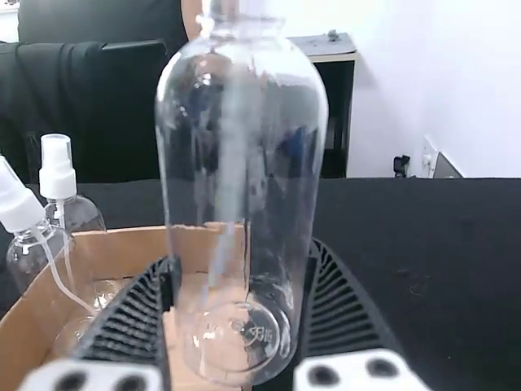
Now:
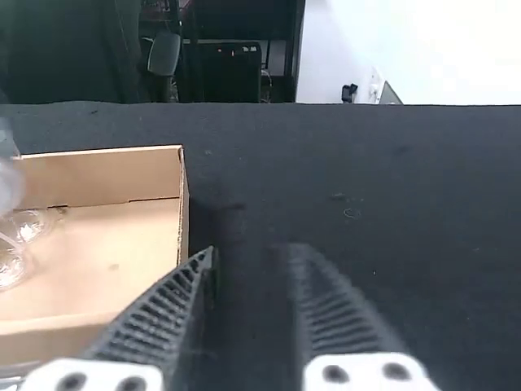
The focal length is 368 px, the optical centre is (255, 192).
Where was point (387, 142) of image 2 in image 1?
[449, 218]
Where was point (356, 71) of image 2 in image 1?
[407, 142]
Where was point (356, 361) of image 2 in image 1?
on the gripper
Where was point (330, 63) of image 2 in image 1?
[379, 136]
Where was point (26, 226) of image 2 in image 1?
[103, 294]
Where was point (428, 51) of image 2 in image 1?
[482, 124]
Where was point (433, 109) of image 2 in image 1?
[495, 184]
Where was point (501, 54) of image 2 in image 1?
out of view
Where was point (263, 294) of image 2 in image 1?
hidden
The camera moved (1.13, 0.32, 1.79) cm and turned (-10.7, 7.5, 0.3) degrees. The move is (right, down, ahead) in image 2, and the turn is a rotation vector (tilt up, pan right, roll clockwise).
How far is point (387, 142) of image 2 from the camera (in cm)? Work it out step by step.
Same point in image 1: (449, 218)
Lens distortion: small
With the camera's turn undone = (449, 218) rotated by (10.7, -7.5, -0.3) degrees = (392, 149)
Parallax in y = 149 - 142 = 7 px, too small to triangulate
Estimated depth ≈ 36.0 cm
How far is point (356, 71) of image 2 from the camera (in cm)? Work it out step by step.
Same point in image 1: (407, 142)
Lens distortion: small
With the camera's turn undone = (407, 142) rotated by (10.7, -7.5, -0.3) degrees = (358, 73)
Parallax in x = 358 - 356 = 2 px, too small to triangulate
Estimated depth ≈ 142.1 cm
